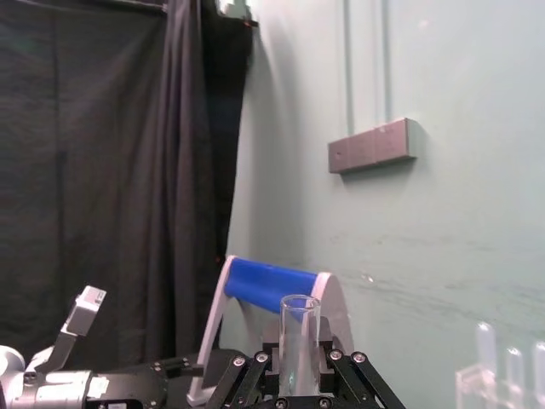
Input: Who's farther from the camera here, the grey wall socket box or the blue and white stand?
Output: The grey wall socket box
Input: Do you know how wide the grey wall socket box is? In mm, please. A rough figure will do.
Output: Approximately 90 mm
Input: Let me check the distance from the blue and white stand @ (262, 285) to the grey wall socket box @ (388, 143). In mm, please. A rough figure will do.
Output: Approximately 450 mm
